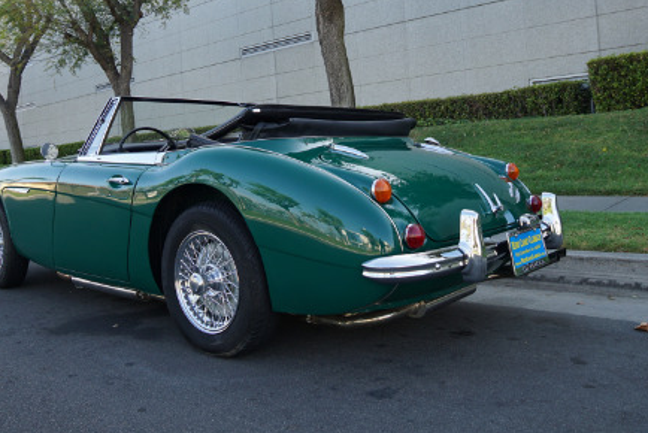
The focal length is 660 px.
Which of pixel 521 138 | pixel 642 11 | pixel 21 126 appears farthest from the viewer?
pixel 21 126

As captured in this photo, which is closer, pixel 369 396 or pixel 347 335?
pixel 369 396

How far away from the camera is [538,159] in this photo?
34.5 feet

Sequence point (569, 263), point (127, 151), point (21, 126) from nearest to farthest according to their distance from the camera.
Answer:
point (127, 151) → point (569, 263) → point (21, 126)

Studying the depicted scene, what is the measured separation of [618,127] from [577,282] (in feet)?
23.0

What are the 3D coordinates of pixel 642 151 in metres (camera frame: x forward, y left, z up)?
(9.74, -4.60, 0.94)

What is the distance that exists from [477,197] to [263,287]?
1.21 m

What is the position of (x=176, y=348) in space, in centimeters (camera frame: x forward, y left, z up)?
(370, 82, -74)

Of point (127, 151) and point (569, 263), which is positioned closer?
point (127, 151)

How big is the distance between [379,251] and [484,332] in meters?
1.23

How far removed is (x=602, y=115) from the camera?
11711mm

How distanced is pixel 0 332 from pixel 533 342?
3.22 metres

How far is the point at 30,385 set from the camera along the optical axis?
3.19 metres

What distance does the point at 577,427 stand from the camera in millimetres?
2559

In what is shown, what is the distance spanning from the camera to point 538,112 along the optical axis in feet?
50.0

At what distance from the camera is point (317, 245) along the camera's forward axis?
9.77 ft

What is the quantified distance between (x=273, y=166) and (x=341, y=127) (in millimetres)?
859

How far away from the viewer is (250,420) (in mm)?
2731

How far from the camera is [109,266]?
4.00 meters

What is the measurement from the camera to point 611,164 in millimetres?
9553

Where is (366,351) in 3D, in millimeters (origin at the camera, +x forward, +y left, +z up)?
(3530, -224, -715)

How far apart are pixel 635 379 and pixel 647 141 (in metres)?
8.03

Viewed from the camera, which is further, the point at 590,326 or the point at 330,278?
the point at 590,326
